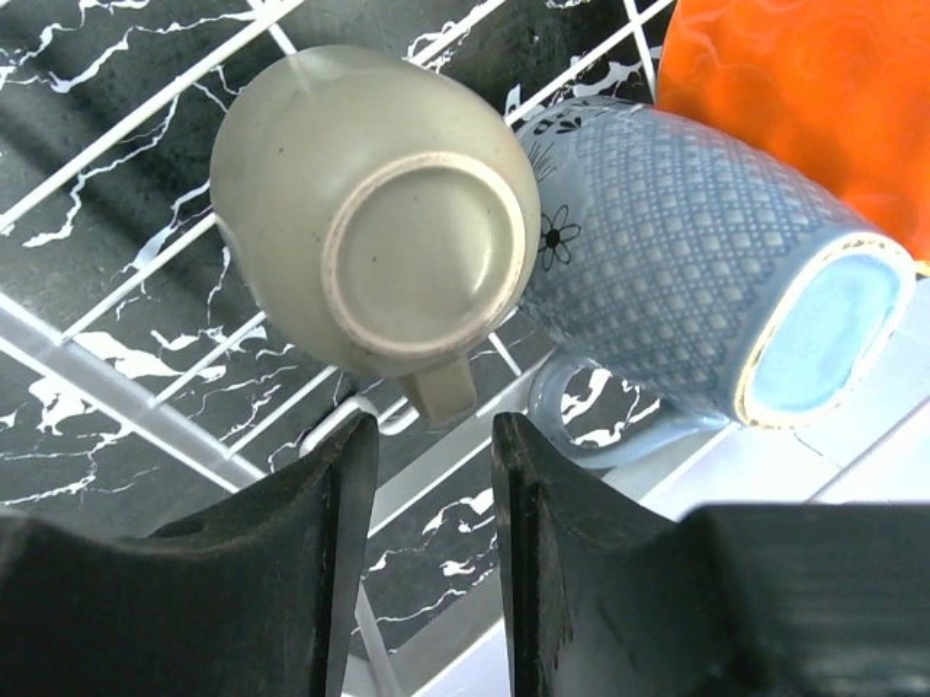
From the image, the width of the cream mug at 375,196 is estimated at 0.072 m.
The range from the camera to the cream mug at 375,196 is 0.094 m.
The Euclidean distance from the glossy orange mug at 815,80 to the light blue mug at 699,272 measures 0.058 m.
